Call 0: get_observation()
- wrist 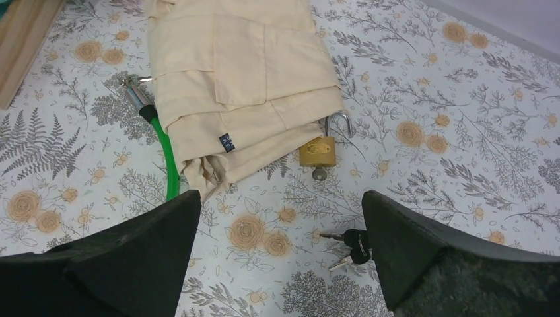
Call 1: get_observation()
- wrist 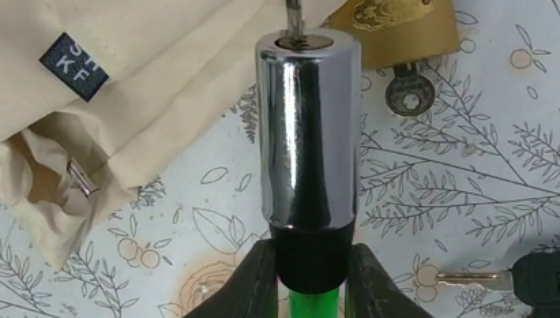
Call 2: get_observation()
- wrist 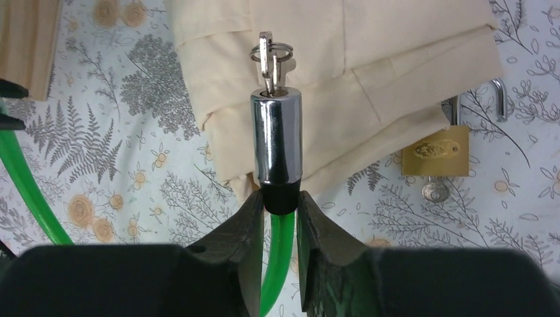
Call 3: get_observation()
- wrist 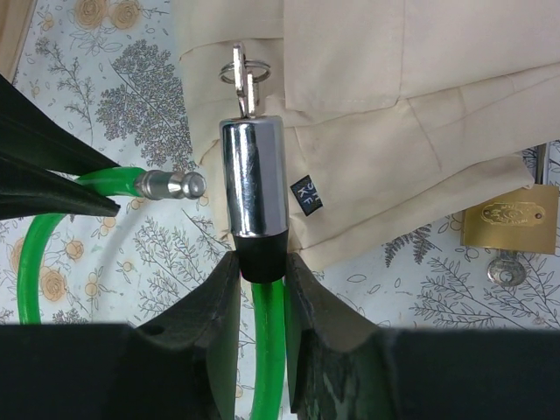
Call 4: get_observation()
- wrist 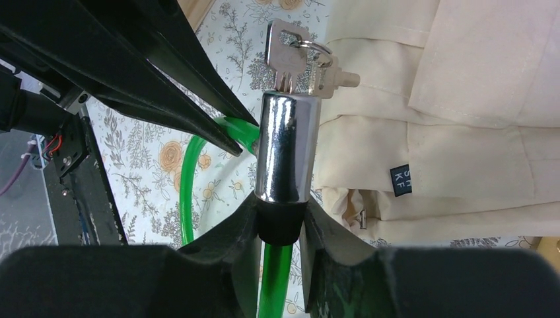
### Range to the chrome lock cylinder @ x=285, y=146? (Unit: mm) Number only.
99

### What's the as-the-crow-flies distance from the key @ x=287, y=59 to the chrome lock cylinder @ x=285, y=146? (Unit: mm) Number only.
30

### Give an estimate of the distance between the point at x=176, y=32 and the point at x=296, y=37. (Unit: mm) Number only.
57

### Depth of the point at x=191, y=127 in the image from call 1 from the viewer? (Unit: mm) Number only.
229

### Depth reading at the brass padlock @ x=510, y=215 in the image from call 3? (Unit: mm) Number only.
219

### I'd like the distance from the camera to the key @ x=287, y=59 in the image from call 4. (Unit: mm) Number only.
99

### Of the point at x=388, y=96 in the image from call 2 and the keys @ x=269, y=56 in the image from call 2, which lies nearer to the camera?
keys @ x=269, y=56 in the image from call 2

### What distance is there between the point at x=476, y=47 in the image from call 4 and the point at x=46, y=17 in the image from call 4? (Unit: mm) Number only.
219

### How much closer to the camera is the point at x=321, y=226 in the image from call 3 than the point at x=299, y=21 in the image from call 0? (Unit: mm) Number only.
159

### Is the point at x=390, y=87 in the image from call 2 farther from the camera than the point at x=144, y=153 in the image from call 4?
no

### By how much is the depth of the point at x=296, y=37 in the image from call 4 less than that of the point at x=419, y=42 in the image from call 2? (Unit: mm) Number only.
94

